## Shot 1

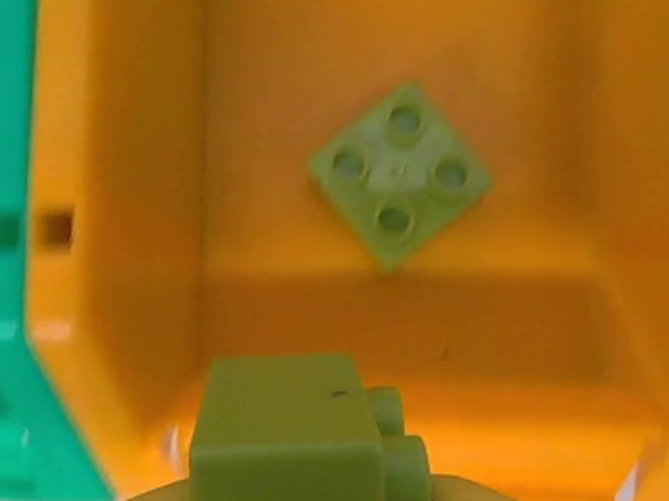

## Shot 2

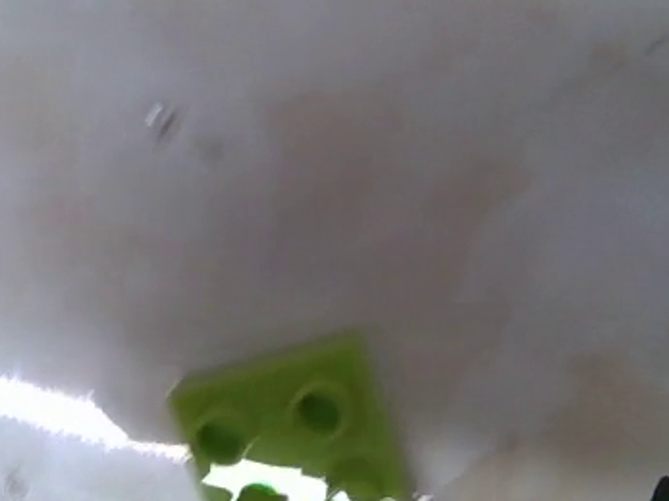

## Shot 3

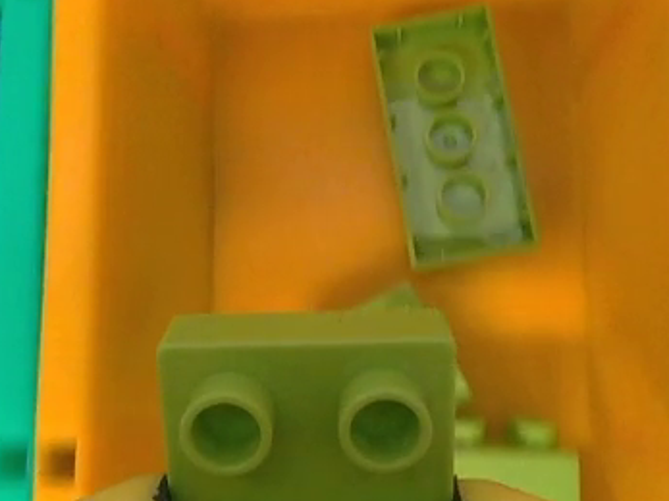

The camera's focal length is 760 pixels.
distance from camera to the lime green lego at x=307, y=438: 3.1 in.
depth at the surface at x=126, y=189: 5.8 in.
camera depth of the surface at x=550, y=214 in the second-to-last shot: 4.8 in.
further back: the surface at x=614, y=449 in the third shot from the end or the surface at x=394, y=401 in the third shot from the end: The surface at x=614, y=449 in the third shot from the end.
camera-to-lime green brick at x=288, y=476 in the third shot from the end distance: 2.9 in.
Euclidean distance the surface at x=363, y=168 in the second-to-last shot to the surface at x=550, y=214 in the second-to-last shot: 1.2 in.
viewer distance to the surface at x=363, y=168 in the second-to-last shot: 4.8 in.
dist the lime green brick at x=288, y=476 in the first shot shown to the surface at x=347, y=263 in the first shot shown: 4.7 in.
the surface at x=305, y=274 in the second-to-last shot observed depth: 4.9 in.
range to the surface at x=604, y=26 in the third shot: 6.7 in.
